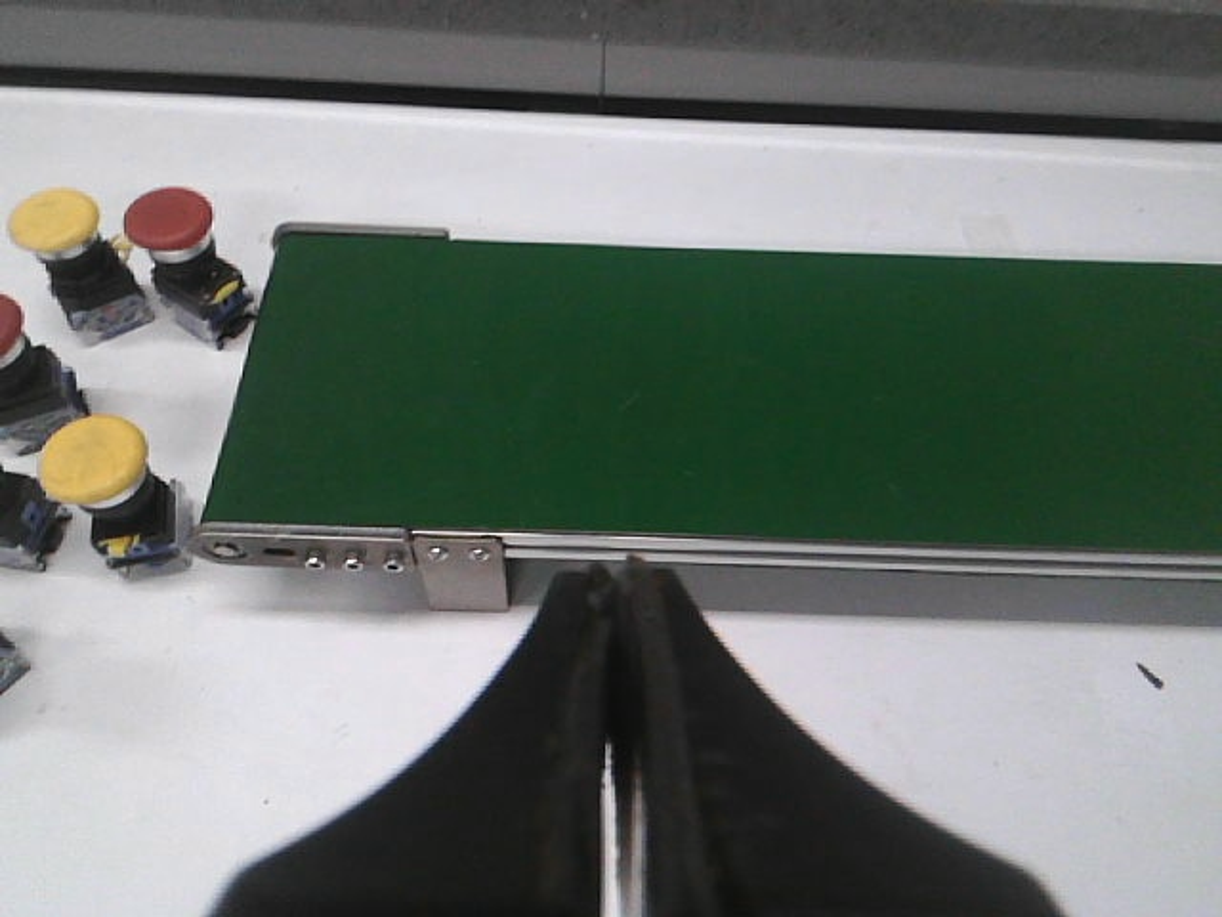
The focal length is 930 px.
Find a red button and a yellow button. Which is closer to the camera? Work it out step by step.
Red button: at (167, 218), depth ≈ 41.7 cm
Yellow button: at (96, 457), depth ≈ 34.8 cm
Depths: 34.8 < 41.7
Closer to the camera: yellow button
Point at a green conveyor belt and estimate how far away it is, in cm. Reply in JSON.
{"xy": [482, 386], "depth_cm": 38.3}
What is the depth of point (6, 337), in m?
0.379
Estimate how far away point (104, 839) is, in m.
0.346
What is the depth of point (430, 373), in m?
0.385
